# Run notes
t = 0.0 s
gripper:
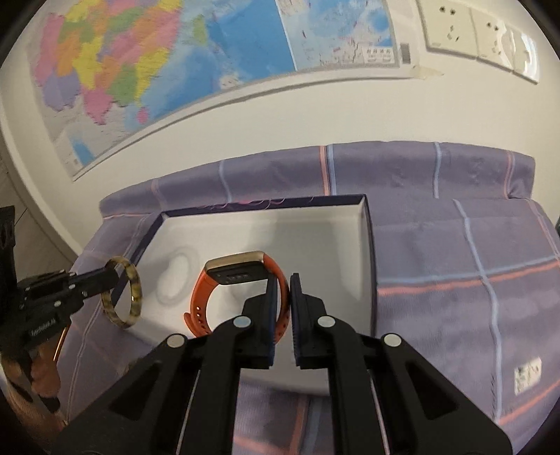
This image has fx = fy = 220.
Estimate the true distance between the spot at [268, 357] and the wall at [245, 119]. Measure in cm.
30.5

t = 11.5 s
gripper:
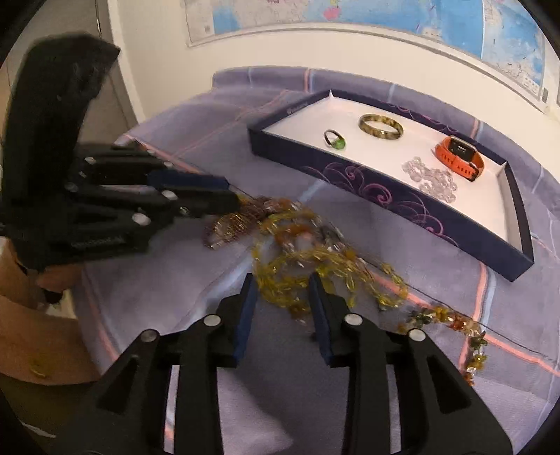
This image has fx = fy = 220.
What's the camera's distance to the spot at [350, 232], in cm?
14.9

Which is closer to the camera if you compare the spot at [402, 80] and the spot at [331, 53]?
spot at [402, 80]

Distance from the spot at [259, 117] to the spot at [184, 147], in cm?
11.6

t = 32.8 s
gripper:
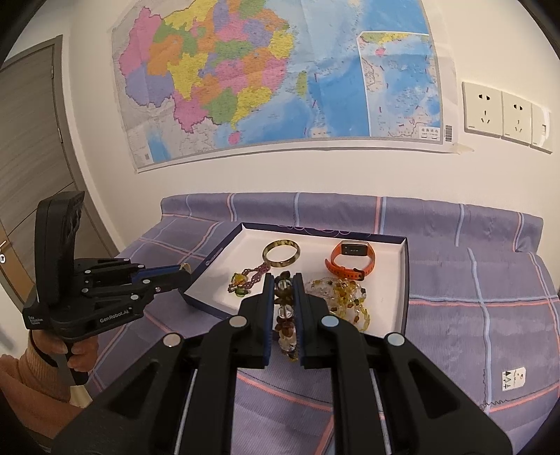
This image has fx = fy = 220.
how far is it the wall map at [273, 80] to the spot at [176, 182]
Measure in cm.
43.8

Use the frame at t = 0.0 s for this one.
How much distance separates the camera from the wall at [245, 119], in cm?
28.7

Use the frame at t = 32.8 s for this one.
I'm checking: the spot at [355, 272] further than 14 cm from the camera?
Yes.

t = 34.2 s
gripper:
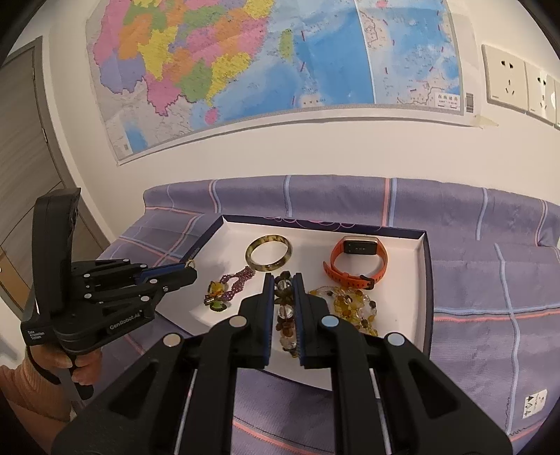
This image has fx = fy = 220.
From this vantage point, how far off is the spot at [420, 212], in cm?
27.9

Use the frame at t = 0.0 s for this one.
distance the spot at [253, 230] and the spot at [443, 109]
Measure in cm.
31.6

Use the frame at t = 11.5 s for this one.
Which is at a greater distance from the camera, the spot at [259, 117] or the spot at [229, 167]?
spot at [259, 117]

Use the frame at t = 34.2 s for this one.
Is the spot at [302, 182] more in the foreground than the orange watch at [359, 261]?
No.

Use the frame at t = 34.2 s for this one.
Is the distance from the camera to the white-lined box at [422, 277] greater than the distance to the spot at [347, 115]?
No.

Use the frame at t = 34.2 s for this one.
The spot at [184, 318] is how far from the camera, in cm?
23.0

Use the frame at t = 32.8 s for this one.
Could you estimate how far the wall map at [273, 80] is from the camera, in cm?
33.2

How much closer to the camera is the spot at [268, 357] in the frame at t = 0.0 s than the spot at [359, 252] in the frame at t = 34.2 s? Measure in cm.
18.3

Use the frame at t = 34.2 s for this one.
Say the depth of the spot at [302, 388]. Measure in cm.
14.6

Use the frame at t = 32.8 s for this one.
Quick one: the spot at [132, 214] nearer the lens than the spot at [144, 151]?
No.

